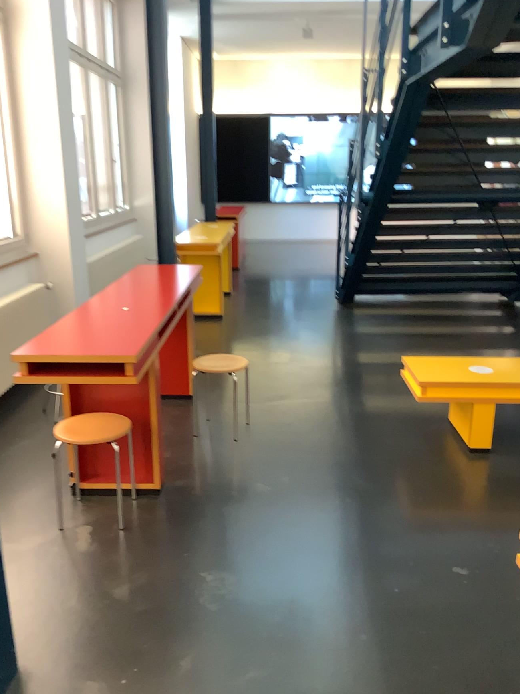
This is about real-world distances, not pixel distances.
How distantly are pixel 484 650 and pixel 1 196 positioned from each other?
4243 millimetres

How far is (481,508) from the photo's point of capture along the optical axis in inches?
122

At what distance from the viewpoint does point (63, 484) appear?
10.9 feet

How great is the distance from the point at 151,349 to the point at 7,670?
1.28 meters

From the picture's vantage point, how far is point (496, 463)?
3.63 meters

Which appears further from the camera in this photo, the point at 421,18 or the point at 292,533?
the point at 421,18

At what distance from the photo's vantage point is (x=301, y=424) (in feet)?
13.5

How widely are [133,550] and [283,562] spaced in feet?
2.15

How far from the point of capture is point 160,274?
4253 millimetres

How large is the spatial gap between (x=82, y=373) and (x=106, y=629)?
96 cm

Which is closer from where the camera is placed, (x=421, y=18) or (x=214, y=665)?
(x=214, y=665)

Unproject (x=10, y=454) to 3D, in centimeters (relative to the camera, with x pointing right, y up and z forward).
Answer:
(-144, -62, 367)

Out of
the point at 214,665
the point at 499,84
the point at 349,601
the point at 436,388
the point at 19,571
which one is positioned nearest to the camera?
the point at 214,665

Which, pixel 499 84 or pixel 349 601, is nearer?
pixel 349 601

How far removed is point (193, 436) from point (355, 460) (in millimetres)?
1018

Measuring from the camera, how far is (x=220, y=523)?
2.98 meters

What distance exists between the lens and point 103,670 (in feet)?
6.90

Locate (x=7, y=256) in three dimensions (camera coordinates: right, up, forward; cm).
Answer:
(-189, 68, 477)

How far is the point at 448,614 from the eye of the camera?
236 cm

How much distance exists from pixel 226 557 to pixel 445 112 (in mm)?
3504

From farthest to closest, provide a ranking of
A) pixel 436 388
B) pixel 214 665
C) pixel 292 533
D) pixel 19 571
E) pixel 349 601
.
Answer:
pixel 436 388, pixel 292 533, pixel 19 571, pixel 349 601, pixel 214 665

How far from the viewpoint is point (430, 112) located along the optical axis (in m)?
4.63

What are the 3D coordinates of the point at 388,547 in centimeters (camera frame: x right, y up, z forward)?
(56, -88, 279)
